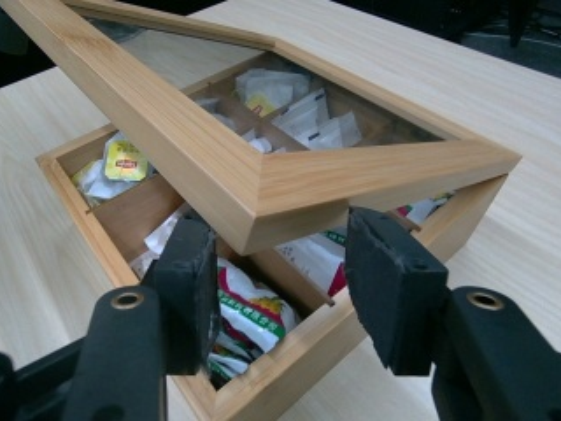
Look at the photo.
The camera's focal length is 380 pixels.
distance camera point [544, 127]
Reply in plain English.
Point [544, 127] has a depth from the camera of 403 mm.
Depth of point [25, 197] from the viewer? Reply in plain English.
The depth of point [25, 197] is 339 mm.
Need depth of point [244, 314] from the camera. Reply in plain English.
Point [244, 314] appears at a camera distance of 181 mm.
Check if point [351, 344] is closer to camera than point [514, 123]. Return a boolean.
True
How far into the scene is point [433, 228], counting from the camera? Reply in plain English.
The z-distance from the camera to point [433, 228] is 219 mm.
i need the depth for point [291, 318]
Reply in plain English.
Point [291, 318] has a depth from the camera of 198 mm.
